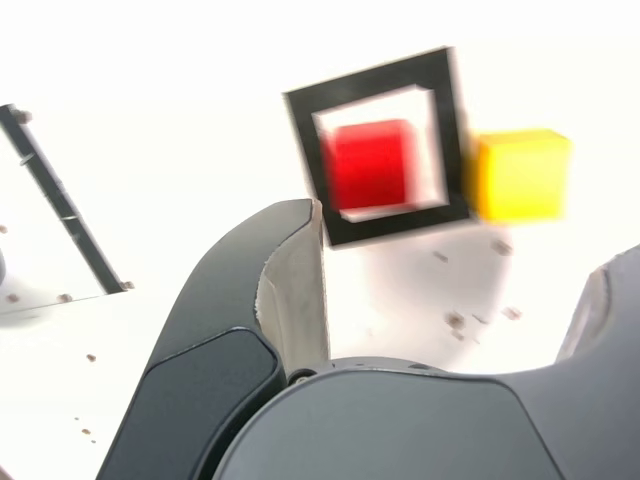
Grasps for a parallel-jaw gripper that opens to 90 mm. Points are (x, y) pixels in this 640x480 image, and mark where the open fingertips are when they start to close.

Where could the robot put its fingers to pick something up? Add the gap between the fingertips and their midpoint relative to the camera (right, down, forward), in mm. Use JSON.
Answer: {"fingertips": [[506, 236], [514, 84]], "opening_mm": 87, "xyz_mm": [107, -41, 216]}

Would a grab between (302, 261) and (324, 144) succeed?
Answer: No

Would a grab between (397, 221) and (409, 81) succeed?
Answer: Yes

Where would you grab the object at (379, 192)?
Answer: [[320, 166], [428, 150]]

